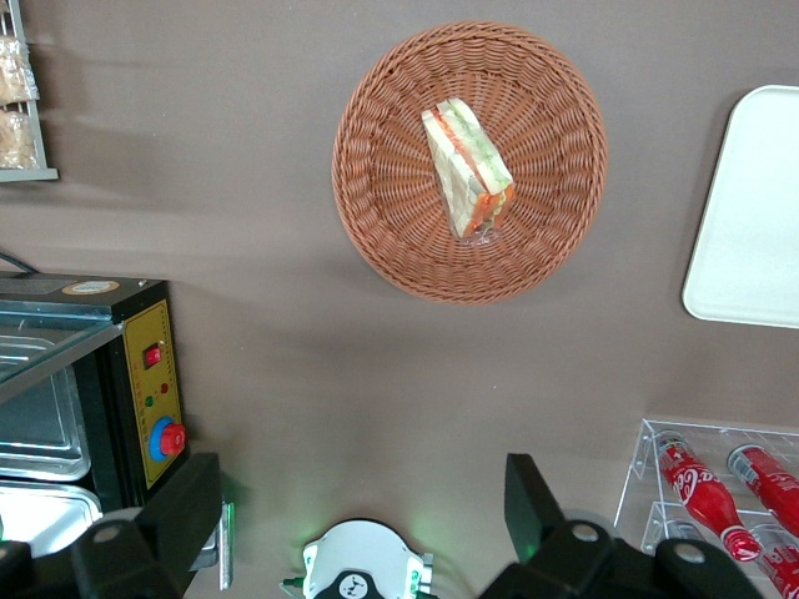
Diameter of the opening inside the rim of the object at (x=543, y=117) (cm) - 27.1 cm
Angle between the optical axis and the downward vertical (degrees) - 17 degrees
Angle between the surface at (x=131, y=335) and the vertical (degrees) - 0 degrees
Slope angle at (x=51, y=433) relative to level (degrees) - 2 degrees
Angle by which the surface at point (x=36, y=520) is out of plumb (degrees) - 84 degrees
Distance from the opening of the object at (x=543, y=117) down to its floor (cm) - 5.4 cm
